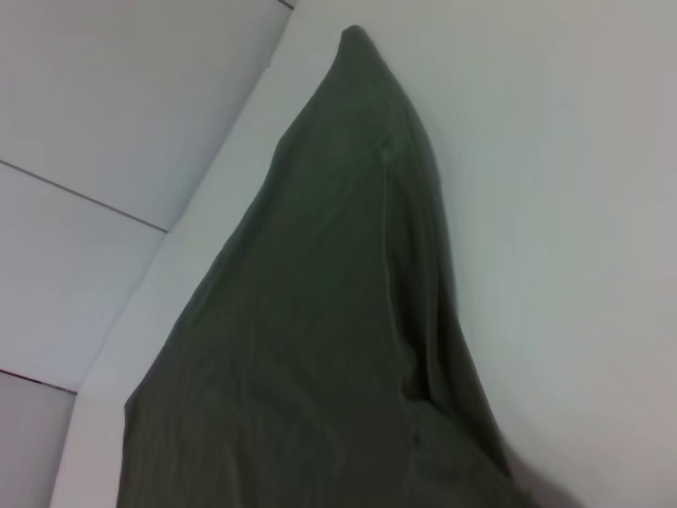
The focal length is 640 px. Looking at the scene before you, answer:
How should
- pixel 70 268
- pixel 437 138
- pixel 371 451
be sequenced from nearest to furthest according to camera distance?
pixel 371 451 < pixel 437 138 < pixel 70 268

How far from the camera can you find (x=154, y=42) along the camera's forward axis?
0.856 meters

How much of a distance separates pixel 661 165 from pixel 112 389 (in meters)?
0.883

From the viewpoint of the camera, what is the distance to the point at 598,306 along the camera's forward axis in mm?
238

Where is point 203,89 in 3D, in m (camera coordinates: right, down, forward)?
(-0.198, -0.233, 0.903)

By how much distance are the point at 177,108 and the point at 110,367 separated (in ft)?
1.413

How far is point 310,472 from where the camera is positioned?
366 mm

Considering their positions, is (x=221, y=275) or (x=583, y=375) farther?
(x=221, y=275)

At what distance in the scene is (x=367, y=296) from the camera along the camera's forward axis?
38.9cm

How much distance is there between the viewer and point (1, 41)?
2.717 ft

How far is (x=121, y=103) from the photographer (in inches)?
35.35

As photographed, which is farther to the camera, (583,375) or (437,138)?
(437,138)

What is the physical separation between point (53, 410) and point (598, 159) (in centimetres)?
116.5

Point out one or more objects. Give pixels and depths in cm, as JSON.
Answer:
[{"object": "shirt", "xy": [318, 350], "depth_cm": 41.7}]

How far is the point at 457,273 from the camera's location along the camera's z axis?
1.042 feet

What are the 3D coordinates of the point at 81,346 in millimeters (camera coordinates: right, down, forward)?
(-473, 164, 1164)

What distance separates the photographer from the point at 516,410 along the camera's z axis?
249 millimetres

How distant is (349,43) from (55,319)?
2.583 feet
